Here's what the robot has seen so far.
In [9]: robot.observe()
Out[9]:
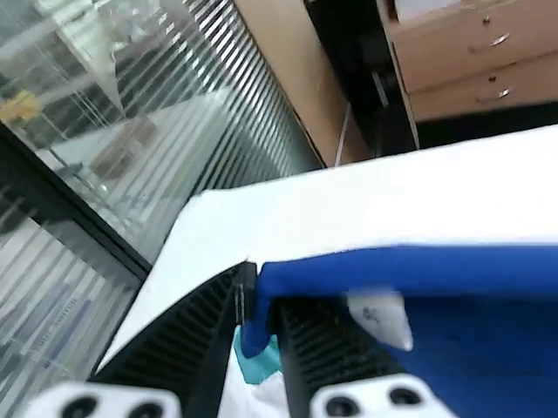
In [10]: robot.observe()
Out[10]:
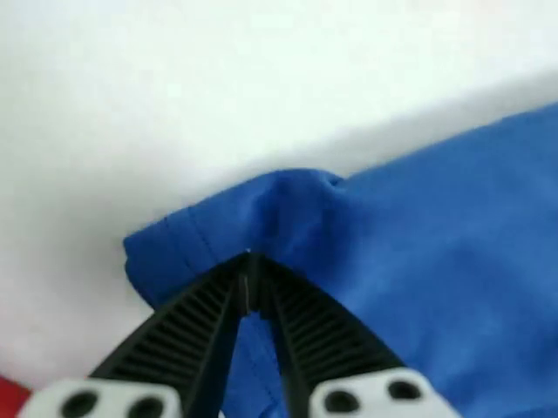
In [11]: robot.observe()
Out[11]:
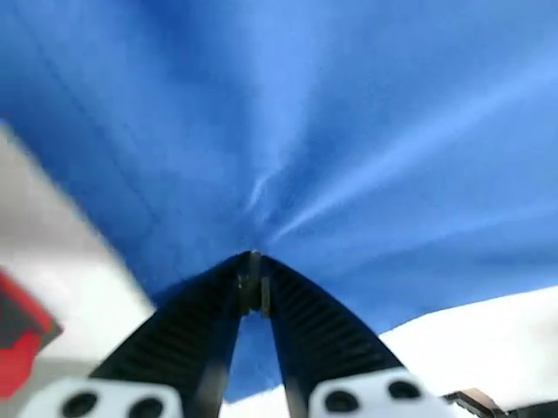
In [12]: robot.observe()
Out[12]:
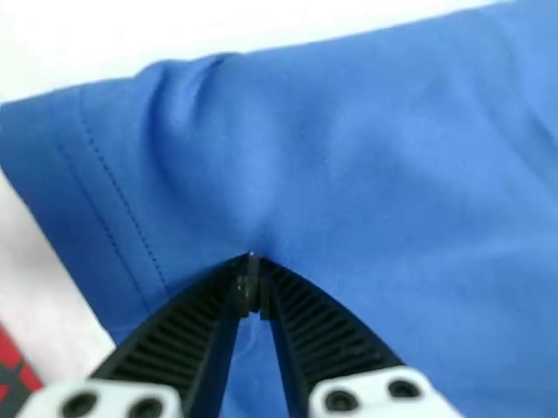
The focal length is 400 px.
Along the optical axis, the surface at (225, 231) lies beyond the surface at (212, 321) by 25 mm.
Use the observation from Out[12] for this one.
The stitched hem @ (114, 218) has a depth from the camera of 115 mm.
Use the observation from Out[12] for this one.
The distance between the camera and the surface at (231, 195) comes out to 115 mm.
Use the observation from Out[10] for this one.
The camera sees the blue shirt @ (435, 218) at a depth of 133 mm.
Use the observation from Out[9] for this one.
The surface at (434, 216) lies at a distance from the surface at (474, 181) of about 68 mm.
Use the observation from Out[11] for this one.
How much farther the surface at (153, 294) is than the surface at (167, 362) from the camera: 42 mm.
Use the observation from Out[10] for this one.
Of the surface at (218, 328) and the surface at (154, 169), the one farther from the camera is the surface at (154, 169).
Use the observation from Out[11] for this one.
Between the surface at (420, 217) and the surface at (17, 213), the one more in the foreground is the surface at (17, 213).
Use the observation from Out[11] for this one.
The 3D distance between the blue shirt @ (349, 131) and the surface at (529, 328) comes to 138 mm.
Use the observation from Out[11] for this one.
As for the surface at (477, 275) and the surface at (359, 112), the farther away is the surface at (477, 275).
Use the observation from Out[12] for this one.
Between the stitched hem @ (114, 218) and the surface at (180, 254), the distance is 21 mm.
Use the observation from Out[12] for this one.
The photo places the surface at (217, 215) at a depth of 118 mm.
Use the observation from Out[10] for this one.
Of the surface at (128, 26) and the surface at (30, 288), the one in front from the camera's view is the surface at (128, 26).
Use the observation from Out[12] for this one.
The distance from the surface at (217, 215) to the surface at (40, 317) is 65 mm.
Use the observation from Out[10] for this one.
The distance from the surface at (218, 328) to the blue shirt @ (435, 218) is 82 mm.
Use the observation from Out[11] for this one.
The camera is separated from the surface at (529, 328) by 178 mm.
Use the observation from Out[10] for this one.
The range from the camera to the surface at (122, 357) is 84 mm.
